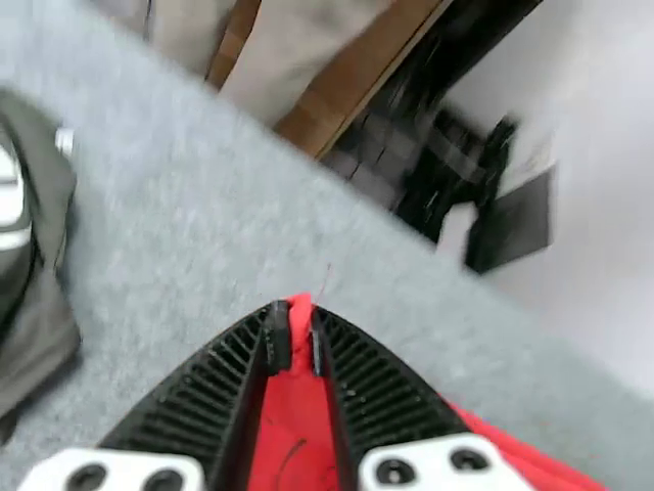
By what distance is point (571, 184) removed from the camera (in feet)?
2.812

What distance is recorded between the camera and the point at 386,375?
3.90 inches

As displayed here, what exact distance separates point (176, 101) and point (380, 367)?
42.0 cm

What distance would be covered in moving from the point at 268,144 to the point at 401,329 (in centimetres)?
22.9

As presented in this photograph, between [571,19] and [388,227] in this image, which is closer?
[388,227]

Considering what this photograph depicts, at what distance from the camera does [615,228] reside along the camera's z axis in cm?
75.3

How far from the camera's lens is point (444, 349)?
1.491 ft

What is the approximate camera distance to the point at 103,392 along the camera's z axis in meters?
0.323

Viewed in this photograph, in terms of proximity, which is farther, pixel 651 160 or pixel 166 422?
pixel 651 160

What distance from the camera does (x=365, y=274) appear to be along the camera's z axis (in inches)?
17.99

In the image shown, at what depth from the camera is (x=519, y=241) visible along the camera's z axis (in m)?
0.922

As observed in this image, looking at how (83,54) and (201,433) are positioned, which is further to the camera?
(83,54)

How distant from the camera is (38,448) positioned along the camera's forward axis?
29.2cm

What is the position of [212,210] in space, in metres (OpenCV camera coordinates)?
(-0.093, -0.026, 0.420)

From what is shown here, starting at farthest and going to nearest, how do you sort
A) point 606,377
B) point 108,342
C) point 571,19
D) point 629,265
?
point 571,19
point 629,265
point 606,377
point 108,342

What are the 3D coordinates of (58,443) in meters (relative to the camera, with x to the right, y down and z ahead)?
(-0.163, 0.130, 0.297)

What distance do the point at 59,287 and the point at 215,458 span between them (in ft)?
0.963

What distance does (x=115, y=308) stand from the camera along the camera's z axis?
35.1 centimetres

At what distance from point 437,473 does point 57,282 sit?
1.050 feet

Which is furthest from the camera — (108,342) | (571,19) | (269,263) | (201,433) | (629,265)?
(571,19)

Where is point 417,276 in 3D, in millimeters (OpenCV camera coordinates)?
(107, 39, 482)

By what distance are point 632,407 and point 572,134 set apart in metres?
0.552

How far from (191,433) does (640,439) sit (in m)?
0.597
